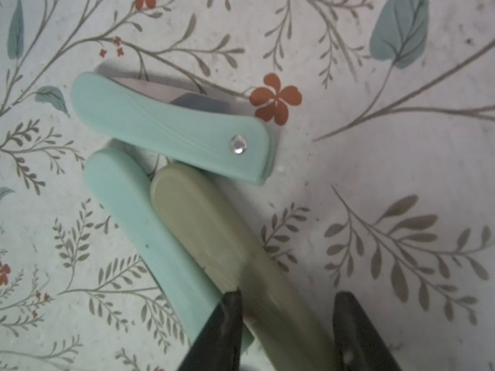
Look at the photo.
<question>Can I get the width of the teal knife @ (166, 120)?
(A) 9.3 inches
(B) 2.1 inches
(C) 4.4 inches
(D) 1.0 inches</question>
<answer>D</answer>
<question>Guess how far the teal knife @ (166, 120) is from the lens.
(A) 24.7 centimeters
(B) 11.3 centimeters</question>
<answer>B</answer>
